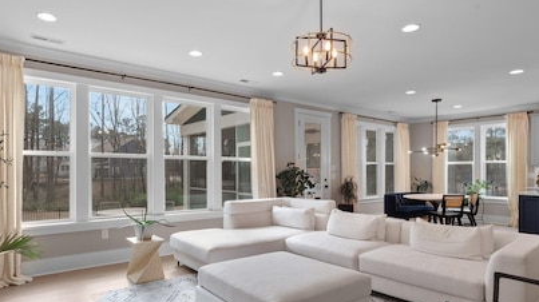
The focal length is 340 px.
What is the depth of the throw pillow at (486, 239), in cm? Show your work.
Endpoints: (481, 225), (487, 258)
Physical size ~ 29.5 cm
Size in the image = sqrt((487 - 481)**2 + (258 - 225)**2) = 34 px
Distance = focal length * physical size / size in the image = 340 * 29.5 / 34 = 295.0 cm
